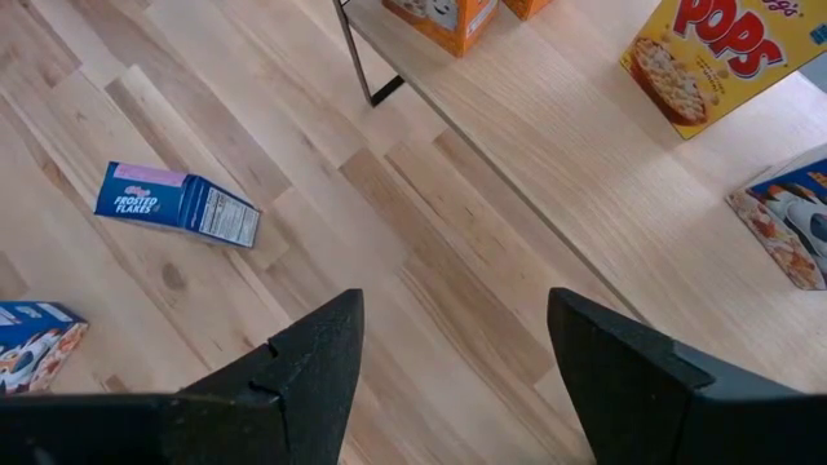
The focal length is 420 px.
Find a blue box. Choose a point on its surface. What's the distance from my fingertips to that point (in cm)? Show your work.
Where the fingertips would meet: at (461, 304), depth ≈ 10.9 cm
Blue box: at (159, 198), depth ≈ 30.5 cm
Ahead = object depth − fingertip depth = 30.5 − 10.9 = 19.6 cm
Right of the fingertips ≈ -20.3 cm
Down from the fingertips ≈ -4.4 cm
Total distance = √(ahead² + right² + down²) = √(19.6² + (-20.3)² + (-4.4)²) = 28.6 cm
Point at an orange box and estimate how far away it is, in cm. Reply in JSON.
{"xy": [452, 20], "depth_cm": 26.4}
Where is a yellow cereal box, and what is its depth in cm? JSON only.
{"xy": [713, 49], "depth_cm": 21.8}
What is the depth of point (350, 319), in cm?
9.0
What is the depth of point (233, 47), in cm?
46.3
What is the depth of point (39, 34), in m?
0.473
